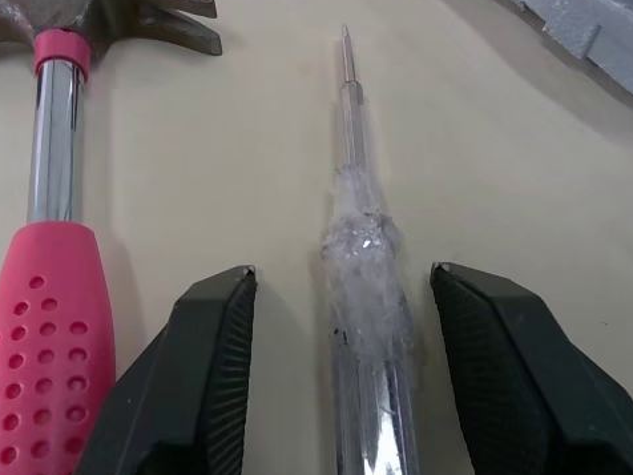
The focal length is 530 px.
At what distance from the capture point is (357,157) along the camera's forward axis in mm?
117

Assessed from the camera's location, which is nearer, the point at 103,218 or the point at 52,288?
the point at 52,288

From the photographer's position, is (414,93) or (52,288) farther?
(414,93)

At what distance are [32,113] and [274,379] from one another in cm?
9.0

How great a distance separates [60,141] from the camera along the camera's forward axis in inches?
4.34

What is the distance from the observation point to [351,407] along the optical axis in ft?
0.29

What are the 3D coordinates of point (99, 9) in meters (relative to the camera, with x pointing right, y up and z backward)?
(-0.055, 0.057, -0.128)

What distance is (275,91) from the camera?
0.432 ft

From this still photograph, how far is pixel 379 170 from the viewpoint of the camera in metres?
0.12

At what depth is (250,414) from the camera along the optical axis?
0.303 feet

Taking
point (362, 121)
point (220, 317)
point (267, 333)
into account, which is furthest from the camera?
point (362, 121)

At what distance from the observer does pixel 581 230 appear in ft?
0.38

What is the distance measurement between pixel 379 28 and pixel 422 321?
89 mm

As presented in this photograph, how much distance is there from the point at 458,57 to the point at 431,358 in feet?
0.28

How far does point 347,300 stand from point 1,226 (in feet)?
0.25

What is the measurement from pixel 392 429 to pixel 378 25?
4.38 inches

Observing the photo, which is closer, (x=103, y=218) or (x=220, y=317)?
(x=220, y=317)

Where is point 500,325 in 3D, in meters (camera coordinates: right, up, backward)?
(0.026, -0.012, -0.072)

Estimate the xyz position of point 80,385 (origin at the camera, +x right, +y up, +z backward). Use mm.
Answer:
(-39, -24, -84)

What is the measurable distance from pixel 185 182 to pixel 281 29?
57mm

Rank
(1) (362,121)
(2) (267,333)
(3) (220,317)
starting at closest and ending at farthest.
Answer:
(3) (220,317) < (2) (267,333) < (1) (362,121)

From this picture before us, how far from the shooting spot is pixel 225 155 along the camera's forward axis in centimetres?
12.1

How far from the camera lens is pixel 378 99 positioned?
13.2cm
